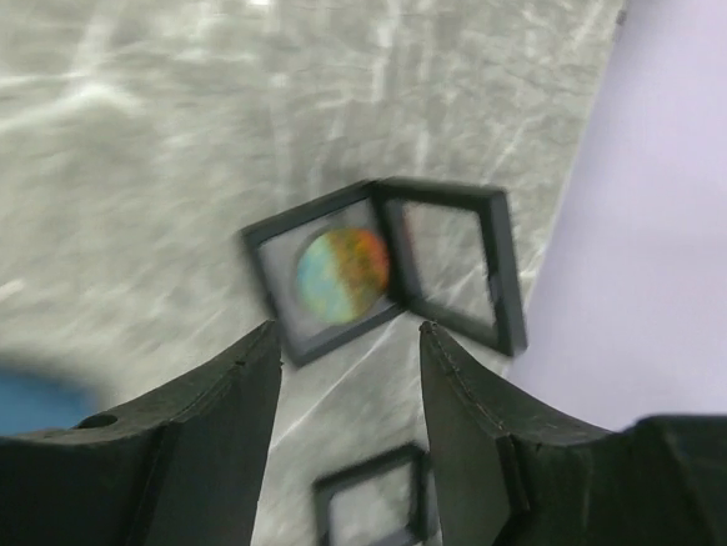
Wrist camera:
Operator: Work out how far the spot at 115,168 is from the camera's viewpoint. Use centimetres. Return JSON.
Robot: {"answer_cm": 18.0}
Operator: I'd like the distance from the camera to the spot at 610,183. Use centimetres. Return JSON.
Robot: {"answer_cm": 32.7}
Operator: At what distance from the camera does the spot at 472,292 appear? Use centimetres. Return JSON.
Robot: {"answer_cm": 28.5}
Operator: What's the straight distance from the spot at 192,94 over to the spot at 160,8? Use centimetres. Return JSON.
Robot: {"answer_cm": 3.0}
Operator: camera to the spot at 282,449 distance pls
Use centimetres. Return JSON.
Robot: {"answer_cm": 24.8}
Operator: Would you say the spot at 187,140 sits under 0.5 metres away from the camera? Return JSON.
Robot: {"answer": true}
